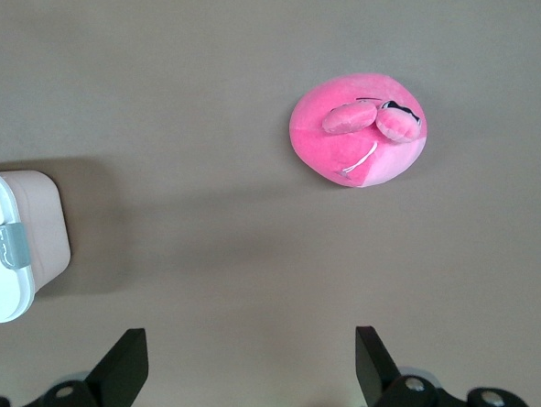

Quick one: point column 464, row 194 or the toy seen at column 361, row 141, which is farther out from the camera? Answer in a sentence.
Point column 464, row 194 is the farther one.

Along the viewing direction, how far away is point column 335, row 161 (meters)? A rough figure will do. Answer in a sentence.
Its depth is about 0.47 meters.

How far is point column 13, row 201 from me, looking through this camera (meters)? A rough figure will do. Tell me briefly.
0.50 meters from the camera.

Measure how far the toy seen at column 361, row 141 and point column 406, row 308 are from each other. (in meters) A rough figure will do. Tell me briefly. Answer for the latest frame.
About 0.35 meters.

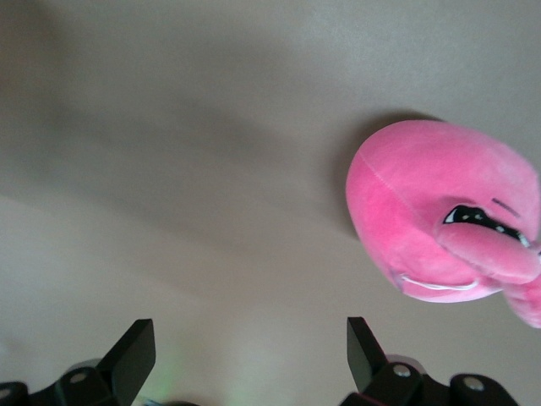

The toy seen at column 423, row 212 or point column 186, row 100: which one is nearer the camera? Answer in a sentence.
The toy seen at column 423, row 212 sits closer.

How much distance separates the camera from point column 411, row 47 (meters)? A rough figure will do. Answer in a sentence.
Its depth is about 0.31 meters.

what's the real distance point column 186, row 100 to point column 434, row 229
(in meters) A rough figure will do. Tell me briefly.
Straight line: 0.28 meters.

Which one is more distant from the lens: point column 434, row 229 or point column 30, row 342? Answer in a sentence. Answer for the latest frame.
That's point column 30, row 342.

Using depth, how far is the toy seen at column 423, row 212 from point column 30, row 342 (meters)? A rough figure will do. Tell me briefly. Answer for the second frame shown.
About 0.65 meters apart.

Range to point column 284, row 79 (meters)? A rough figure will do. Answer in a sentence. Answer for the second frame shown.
The camera is 0.34 meters from point column 284, row 79.

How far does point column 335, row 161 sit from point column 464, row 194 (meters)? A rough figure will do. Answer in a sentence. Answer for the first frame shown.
It's about 0.26 meters.

